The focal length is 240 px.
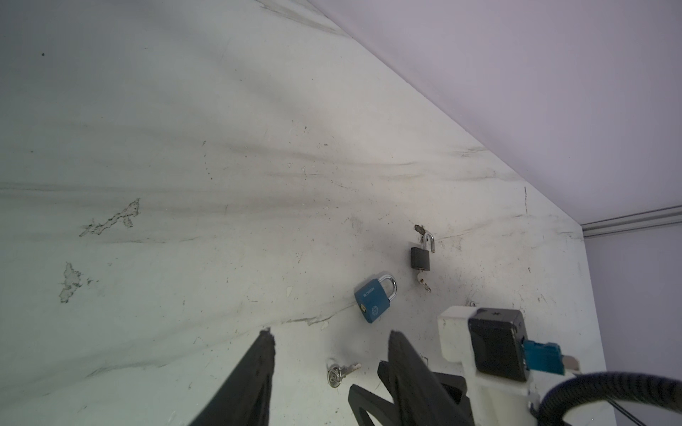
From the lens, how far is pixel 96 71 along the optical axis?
23.5 cm

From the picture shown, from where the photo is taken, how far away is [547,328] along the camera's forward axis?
0.47 metres

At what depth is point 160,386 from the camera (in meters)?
0.20

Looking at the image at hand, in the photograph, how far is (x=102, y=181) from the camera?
0.21 m

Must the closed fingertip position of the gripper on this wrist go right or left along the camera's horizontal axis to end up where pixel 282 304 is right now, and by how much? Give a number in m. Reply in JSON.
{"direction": "left", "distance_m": 0.055}

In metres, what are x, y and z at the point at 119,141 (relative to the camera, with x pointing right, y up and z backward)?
(-0.205, 0.061, -0.228)

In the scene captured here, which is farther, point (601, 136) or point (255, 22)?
point (601, 136)

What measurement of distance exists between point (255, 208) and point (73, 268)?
0.495 feet

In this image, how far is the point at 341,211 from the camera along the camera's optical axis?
32.3 cm

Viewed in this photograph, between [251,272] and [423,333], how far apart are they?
0.806ft

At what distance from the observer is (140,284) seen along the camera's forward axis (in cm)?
20.8

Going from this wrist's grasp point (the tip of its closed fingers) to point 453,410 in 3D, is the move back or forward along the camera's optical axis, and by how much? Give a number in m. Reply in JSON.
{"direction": "back", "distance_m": 0.034}

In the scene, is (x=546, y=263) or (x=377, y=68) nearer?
(x=377, y=68)

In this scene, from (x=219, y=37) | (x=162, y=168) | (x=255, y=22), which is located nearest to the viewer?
(x=162, y=168)

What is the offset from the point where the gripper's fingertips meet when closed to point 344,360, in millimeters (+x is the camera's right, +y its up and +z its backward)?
(11, -109, -177)

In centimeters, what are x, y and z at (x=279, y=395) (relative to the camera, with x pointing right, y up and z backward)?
(-5.4, -16.9, -23.3)

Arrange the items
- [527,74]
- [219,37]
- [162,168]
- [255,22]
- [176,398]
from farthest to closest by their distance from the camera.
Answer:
[527,74] → [255,22] → [219,37] → [162,168] → [176,398]

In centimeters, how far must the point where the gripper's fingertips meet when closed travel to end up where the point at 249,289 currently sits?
17.7

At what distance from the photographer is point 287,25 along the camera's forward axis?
368mm

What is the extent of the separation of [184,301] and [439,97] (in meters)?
0.55

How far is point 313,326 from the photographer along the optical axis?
26.5 centimetres

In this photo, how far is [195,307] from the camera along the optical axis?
222mm

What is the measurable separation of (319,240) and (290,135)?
0.14 m

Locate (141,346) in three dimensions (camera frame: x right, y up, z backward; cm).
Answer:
(-16.0, -10.6, -19.8)

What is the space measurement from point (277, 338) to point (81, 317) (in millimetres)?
158

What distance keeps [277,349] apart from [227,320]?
0.06 meters

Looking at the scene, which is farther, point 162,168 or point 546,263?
point 546,263
